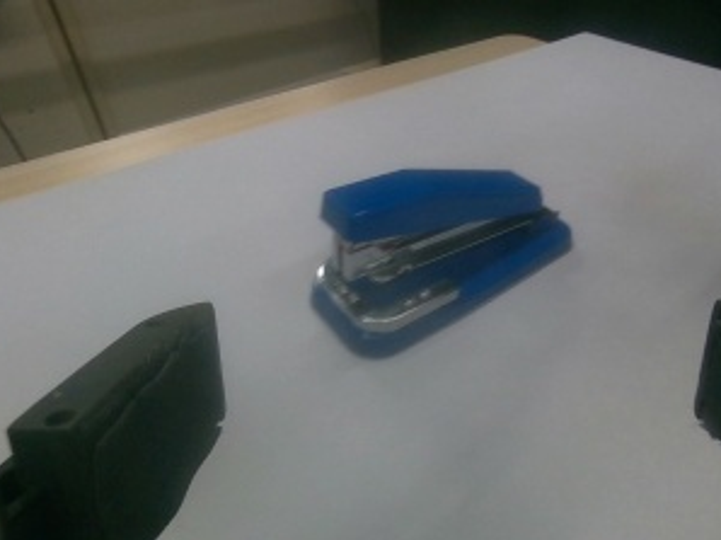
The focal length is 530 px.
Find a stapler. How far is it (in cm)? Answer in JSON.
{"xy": [443, 233], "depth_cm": 23.6}
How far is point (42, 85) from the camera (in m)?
1.181
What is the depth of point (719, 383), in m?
0.084
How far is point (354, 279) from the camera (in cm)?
21.9
